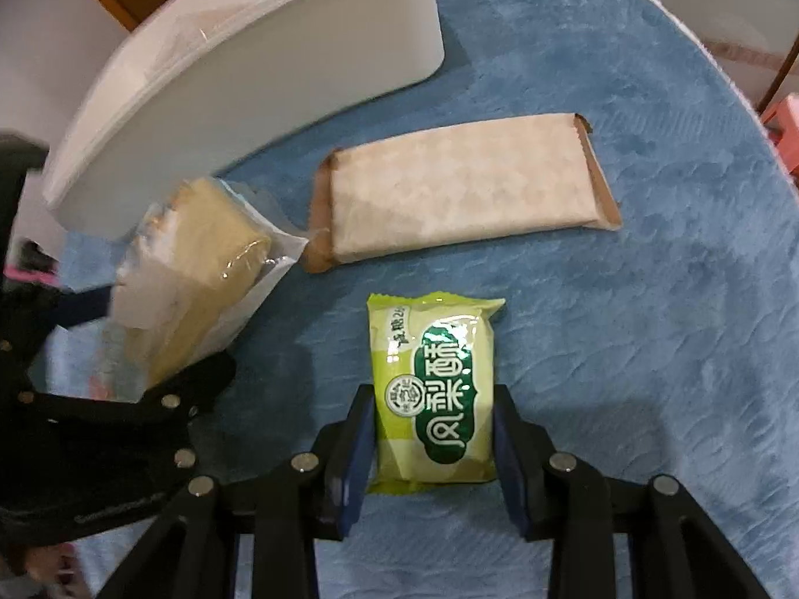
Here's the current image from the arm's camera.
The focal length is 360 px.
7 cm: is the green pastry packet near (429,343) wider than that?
no
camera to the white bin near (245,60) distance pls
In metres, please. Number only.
0.118
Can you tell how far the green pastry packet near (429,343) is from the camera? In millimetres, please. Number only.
110
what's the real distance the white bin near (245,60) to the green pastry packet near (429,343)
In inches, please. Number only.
5.9
